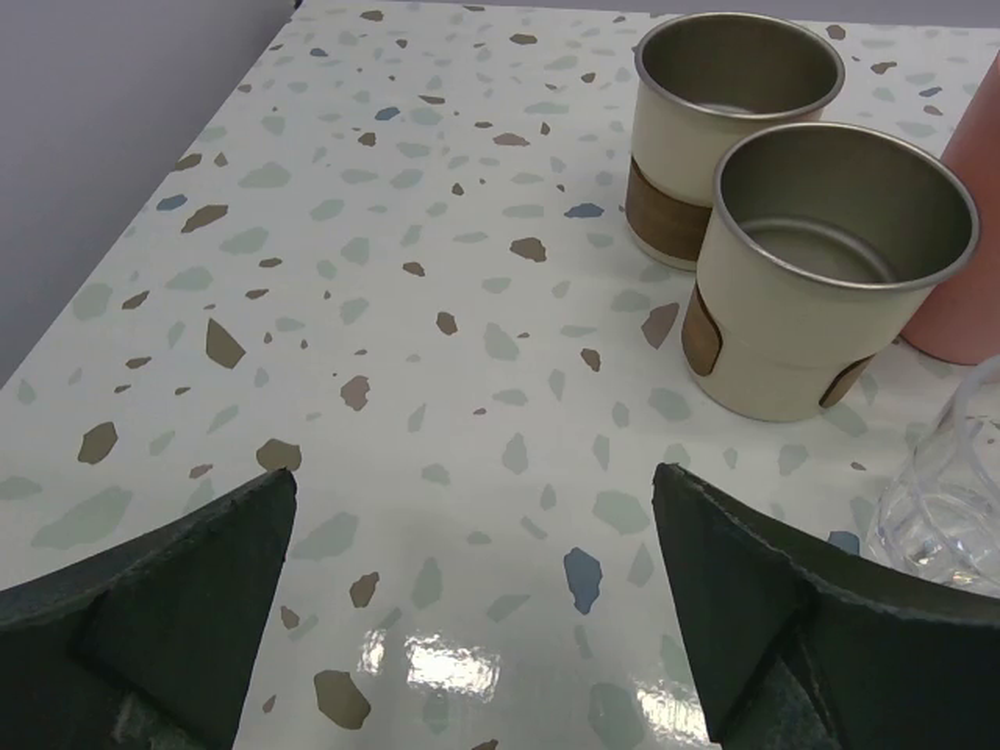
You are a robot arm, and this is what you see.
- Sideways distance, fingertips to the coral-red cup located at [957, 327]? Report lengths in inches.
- Right 7.1 in.
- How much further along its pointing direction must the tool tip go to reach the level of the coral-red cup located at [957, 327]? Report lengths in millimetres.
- 86 mm.
